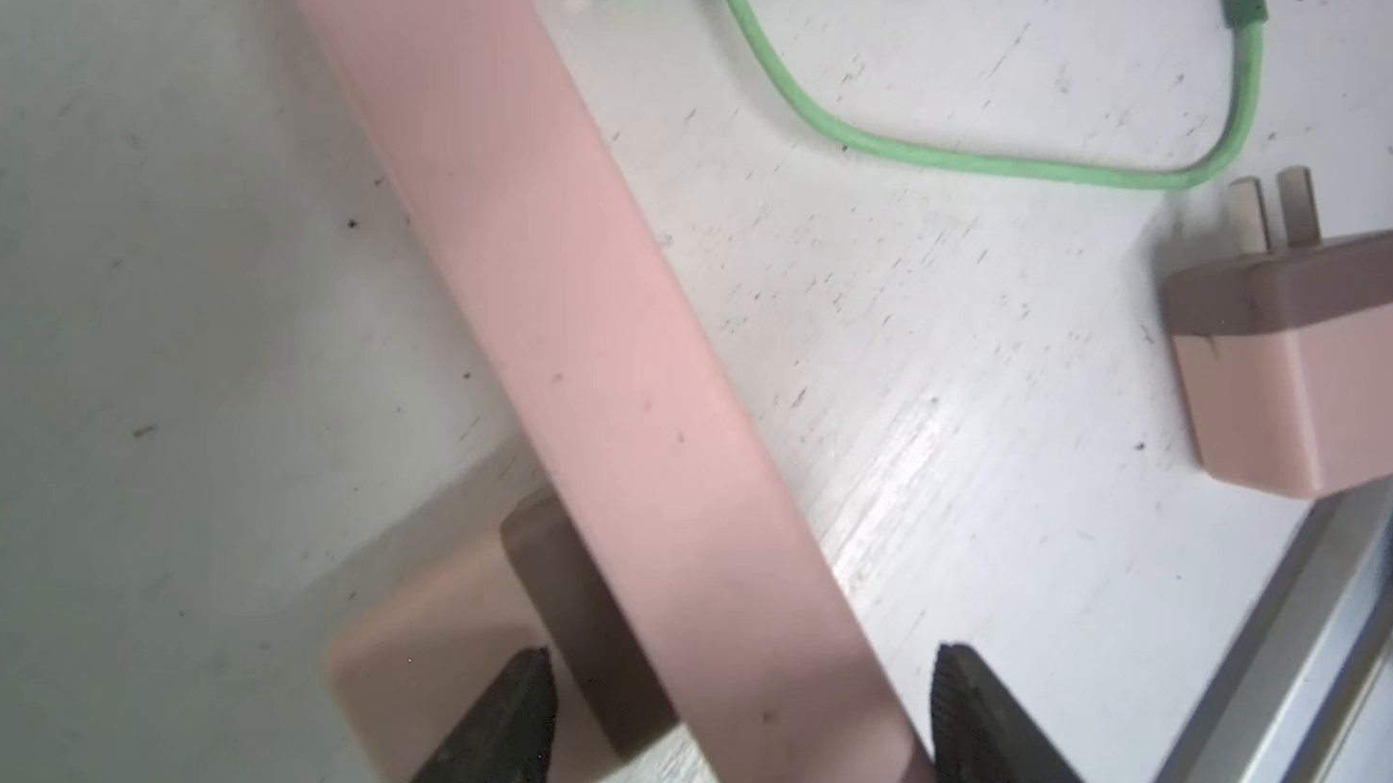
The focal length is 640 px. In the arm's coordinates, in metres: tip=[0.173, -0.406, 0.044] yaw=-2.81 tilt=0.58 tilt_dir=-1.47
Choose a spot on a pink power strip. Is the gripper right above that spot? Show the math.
Pink power strip: pixel (487, 151)
Where the gripper would land: (748, 682)
Offset right in the image ≈ -0.037 m
Offset up in the image ≈ 0.071 m
Image right, in the arm's axes = (cos(yaw), sin(yaw)) = (cos(-2.81), sin(-2.81)) = (-0.946, -0.326)
Image up, in the arm's axes = (-sin(yaw), cos(yaw)) = (0.326, -0.946)
Move = offset right · image right + offset up · image up = -0.037 · (-0.946, -0.326) + 0.071 · (0.326, -0.946) = (0.058, -0.055) m
Goal = tip + move = (0.173, -0.406) + (0.058, -0.055) = (0.231, -0.461) m
Length of the move = √(0.058² + (-0.055)²) = 0.080 m
Lined up (within 0.02 m)? 0.080 ≥ 0.02, so no
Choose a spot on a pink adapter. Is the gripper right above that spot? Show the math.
Pink adapter: pixel (437, 648)
Where the gripper would land: (748, 682)
Offset right in the image ≈ -0.047 m
Offset up in the image ≈ 0.002 m
Image right, in the arm's axes = (cos(yaw), sin(yaw)) = (cos(-2.81), sin(-2.81)) = (-0.946, -0.326)
Image up, in the arm's axes = (-sin(yaw), cos(yaw)) = (0.326, -0.946)
Move = offset right · image right + offset up · image up = -0.047 · (-0.946, -0.326) + 0.002 · (0.326, -0.946) = (0.045, 0.013) m
Goal = tip + move = (0.173, -0.406) + (0.045, 0.013) = (0.218, -0.393) m
Length of the move = √(0.045² + 0.013²) = 0.047 m
Lined up (within 0.02 m)? 0.047 ≥ 0.02, so no
